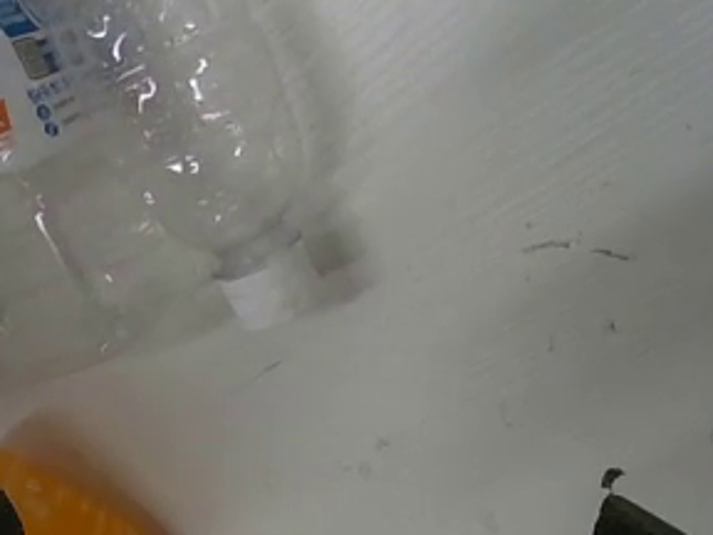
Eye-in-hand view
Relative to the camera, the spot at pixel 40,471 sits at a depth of 37.5 cm.
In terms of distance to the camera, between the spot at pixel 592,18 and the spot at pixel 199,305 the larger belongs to the spot at pixel 199,305.
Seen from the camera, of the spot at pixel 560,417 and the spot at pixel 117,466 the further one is the spot at pixel 117,466.
